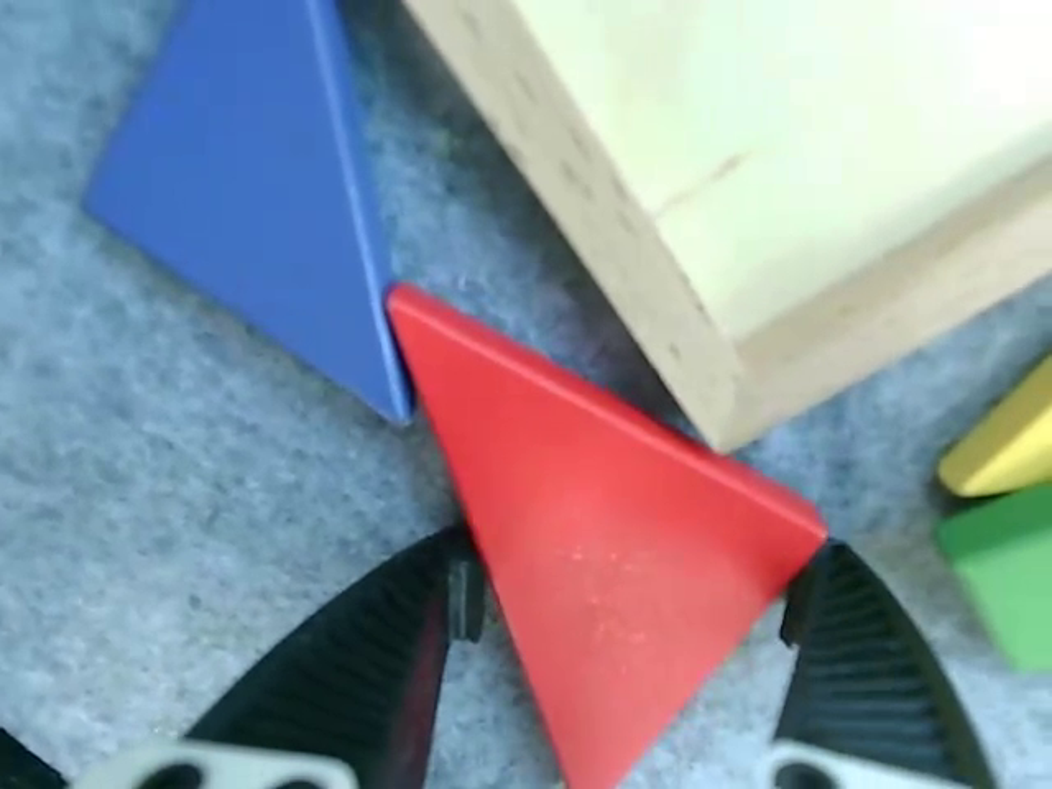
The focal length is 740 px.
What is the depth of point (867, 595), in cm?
9.7
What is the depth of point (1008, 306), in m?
0.095
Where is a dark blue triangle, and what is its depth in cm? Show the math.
Pixel: (257, 173)
Edges: (134, 243), (373, 196)
Span in the image = sqrt((373 - 134)^2 + (243 - 196)^2) = 244 px
Real span ≈ 2.8 cm
Distance = focal length * real span / span in the image = 740 * 2.8 / 244 = 8.5 cm
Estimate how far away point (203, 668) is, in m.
0.126
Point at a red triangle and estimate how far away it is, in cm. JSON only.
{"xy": [599, 525], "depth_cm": 10.0}
